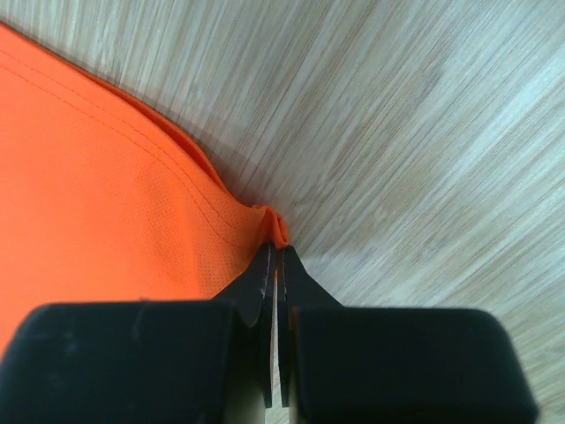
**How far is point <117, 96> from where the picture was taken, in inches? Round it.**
5 inches

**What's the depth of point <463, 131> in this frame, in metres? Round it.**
0.11 metres

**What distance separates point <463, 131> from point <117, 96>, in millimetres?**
130 millimetres

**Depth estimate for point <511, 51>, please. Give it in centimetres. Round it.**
10 centimetres

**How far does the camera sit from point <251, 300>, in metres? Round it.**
0.08 metres

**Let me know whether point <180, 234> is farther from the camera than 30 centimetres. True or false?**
false

